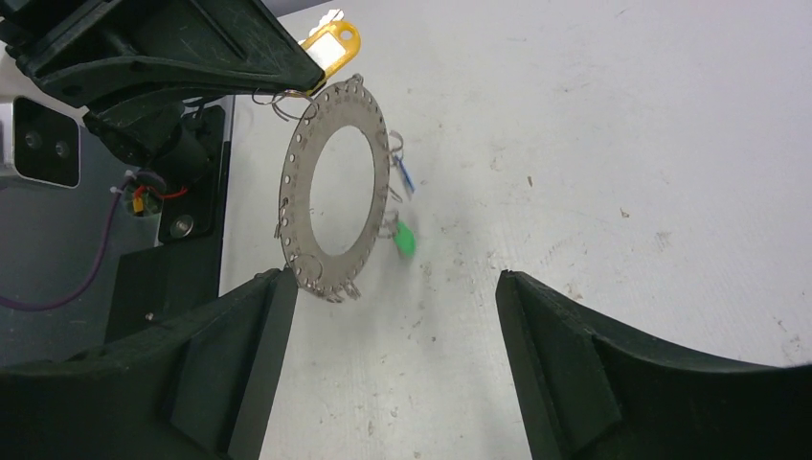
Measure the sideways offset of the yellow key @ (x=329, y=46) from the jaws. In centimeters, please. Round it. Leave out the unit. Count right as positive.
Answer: -3
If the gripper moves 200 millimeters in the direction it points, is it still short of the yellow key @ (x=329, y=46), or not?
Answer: no
